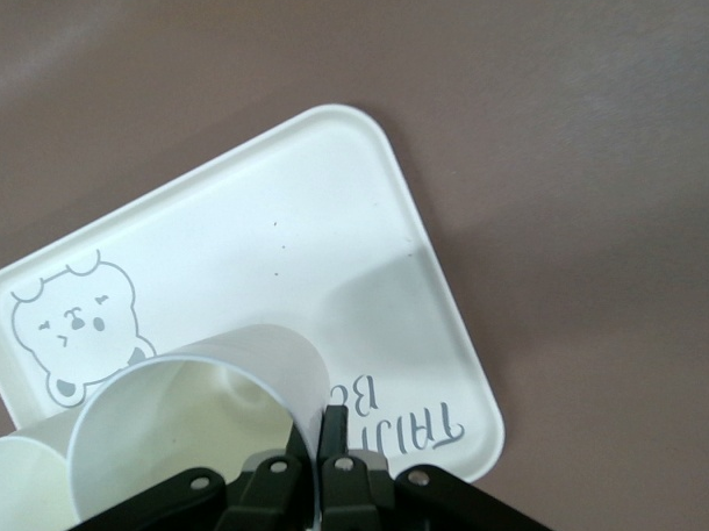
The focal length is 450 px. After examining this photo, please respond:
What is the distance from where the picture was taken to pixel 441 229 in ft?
0.813

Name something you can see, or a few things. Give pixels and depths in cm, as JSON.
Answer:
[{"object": "tray", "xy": [267, 241], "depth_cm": 26.7}]

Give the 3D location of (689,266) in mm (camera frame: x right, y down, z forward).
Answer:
(169, 1, 225)

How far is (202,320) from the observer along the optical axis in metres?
0.284

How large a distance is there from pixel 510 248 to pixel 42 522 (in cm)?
29.4

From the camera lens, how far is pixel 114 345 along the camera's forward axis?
0.300 m

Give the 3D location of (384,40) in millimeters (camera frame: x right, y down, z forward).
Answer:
(16, -121, 240)

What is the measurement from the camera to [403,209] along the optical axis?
0.814 feet

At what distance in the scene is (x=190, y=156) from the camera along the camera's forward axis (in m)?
0.271

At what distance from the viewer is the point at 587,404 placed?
245 mm

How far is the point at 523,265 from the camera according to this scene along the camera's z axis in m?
0.242

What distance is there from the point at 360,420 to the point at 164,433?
4.93 inches

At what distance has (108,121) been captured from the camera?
27.9 cm

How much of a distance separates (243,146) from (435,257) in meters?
0.125

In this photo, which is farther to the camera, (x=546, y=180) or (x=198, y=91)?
(x=198, y=91)

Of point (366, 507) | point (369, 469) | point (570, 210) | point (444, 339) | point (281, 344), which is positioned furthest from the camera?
point (444, 339)

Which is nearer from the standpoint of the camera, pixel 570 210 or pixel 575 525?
pixel 570 210

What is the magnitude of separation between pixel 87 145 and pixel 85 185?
2.5cm
